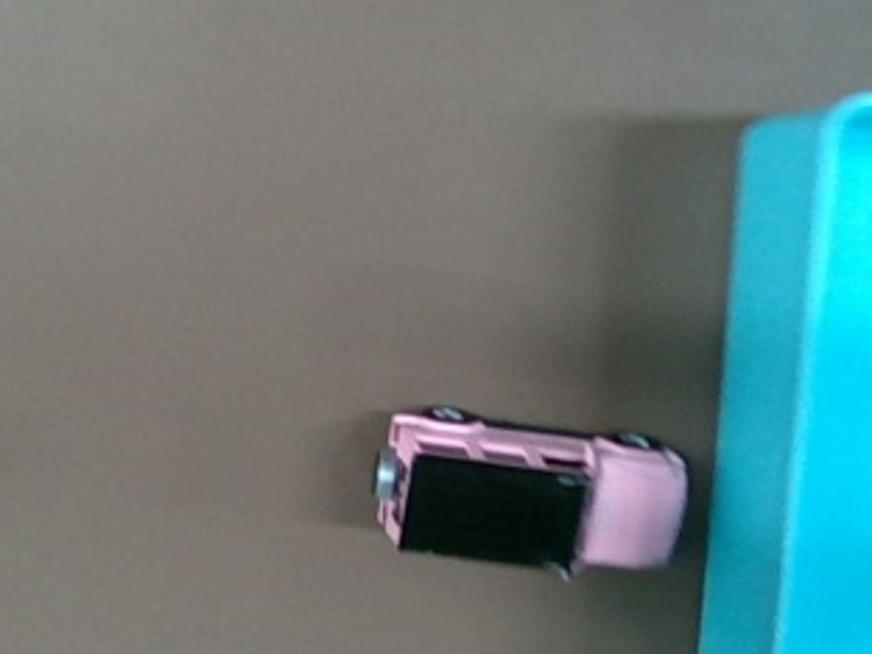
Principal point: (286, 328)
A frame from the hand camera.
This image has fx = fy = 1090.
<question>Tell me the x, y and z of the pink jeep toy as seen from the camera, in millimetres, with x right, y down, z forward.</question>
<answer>77, 63, 423</answer>
